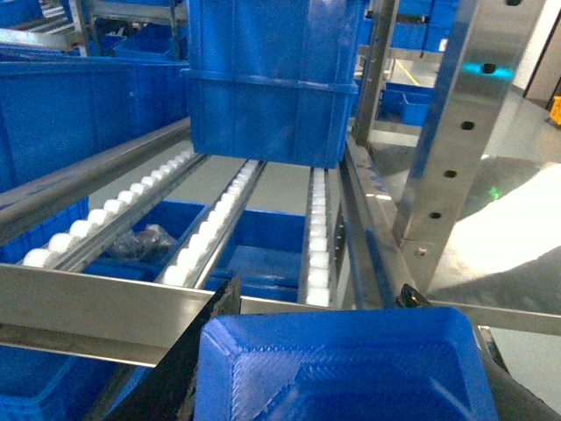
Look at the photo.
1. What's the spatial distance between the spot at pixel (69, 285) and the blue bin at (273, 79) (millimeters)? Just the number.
511
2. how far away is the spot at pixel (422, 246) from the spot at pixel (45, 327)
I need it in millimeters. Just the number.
387
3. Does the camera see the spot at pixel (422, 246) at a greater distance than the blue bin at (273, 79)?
no
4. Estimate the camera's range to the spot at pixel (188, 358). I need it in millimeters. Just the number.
70
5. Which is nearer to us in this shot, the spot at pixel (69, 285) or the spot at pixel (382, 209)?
spot at pixel (69, 285)
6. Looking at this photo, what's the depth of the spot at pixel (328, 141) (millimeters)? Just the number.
705
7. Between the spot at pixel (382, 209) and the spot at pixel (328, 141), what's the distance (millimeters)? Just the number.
253
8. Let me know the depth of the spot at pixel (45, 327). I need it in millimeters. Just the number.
327
